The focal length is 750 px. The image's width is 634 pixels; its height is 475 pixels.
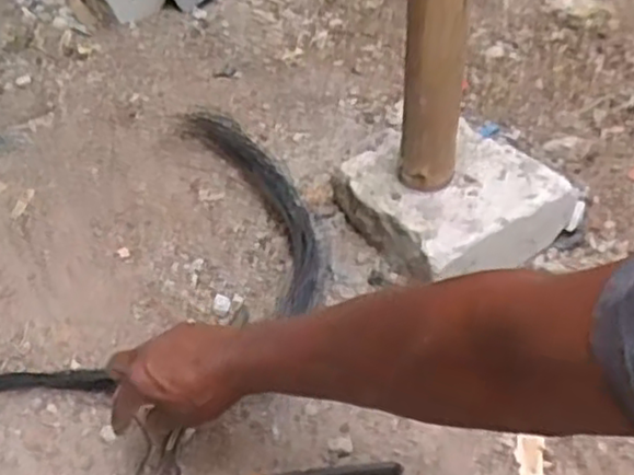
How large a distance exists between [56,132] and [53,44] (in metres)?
0.237

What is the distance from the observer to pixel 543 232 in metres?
0.782

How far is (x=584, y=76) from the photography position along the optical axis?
1076mm

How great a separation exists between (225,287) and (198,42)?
1.767ft

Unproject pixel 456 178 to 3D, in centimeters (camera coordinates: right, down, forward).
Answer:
(14.4, -6.1, 78.2)

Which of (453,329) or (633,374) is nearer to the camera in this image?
(633,374)

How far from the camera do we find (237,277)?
0.806 metres

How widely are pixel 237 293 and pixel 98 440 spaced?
0.678ft

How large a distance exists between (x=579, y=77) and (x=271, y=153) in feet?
1.561

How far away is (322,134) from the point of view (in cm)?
94.3

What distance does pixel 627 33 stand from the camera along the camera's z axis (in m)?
1.162

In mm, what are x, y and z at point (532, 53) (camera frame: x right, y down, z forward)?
(323, -276, 1131)

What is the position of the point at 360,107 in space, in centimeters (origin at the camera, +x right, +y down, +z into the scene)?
(5.9, -17.7, 102.1)

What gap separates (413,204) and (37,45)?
2.435 ft

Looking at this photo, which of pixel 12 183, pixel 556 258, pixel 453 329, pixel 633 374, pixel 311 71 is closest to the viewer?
pixel 633 374

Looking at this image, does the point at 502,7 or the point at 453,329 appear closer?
the point at 453,329

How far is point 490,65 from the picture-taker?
111.6cm

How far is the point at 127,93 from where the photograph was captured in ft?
3.549

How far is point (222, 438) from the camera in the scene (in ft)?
2.186

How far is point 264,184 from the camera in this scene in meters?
0.851

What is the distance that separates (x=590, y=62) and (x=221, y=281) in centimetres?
65.6

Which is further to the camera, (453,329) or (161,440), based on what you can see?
(161,440)

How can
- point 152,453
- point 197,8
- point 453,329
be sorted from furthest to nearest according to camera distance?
point 197,8 > point 152,453 > point 453,329
